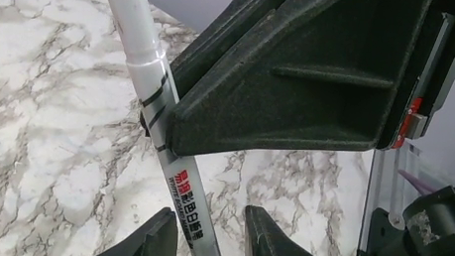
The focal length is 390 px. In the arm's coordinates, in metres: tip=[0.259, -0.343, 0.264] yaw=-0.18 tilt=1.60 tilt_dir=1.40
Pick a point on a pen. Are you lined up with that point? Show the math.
Pen: pixel (150, 72)
Going straight down, the gripper lands at: (209, 215)
Gap right in the image ≈ -0.037 m
Gap up in the image ≈ -0.008 m (measured in the arm's xy plane; from this camera angle, the point appears above the landing spot)
Image right, in the arm's axes = (cos(yaw), sin(yaw)) = (cos(-0.18), sin(-0.18)) = (0.984, -0.179)
Image up, in the arm's axes = (-sin(yaw), cos(yaw)) = (0.179, 0.984)
Move = gap right · image right + gap up · image up = -0.037 · (0.984, -0.179) + (-0.008) · (0.179, 0.984) = (-0.038, -0.001) m
Target = tip + move = (0.259, -0.343) + (-0.038, -0.001) = (0.221, -0.344) m
Length of the move = √((-0.038)² + (-0.001)²) = 0.038 m
Lined up (within 0.02 m)? 0.038 ≥ 0.02, so no
